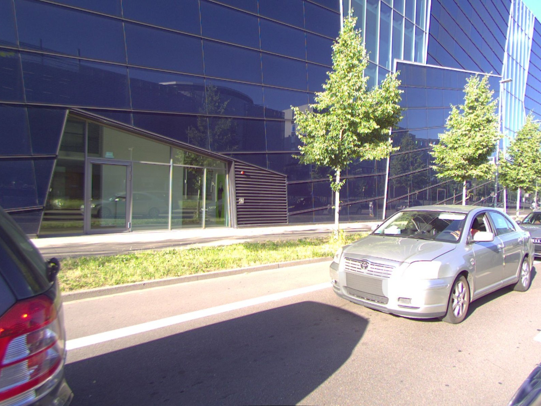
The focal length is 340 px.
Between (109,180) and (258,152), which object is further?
(258,152)

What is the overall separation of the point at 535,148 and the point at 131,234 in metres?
25.1

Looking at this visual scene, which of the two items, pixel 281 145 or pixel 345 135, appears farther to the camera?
pixel 281 145

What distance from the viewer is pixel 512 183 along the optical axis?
74.9 feet

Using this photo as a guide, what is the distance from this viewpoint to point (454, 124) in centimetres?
1728

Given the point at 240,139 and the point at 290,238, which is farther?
the point at 240,139

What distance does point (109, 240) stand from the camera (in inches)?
371

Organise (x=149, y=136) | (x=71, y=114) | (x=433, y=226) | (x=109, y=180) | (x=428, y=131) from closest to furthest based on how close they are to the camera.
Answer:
1. (x=433, y=226)
2. (x=71, y=114)
3. (x=149, y=136)
4. (x=109, y=180)
5. (x=428, y=131)

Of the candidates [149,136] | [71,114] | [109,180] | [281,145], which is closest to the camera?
[71,114]

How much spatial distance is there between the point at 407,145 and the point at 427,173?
3.22 metres

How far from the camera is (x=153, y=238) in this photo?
998cm

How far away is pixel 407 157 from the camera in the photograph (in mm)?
21351

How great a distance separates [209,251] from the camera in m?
8.31

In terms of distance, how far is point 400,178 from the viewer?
823 inches

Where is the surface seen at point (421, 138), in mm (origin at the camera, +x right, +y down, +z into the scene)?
(10277, -4233, 22573)

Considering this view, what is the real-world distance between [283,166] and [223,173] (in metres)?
2.72

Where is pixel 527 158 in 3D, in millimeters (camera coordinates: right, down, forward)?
(17297, -2889, 22139)

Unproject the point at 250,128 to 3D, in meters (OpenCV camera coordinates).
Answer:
(-0.80, -2.94, 13.71)

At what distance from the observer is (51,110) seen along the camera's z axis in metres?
9.48

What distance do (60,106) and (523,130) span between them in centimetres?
2749

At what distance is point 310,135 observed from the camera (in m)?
11.7

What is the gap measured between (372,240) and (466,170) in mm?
14216

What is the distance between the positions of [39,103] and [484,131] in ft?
58.3
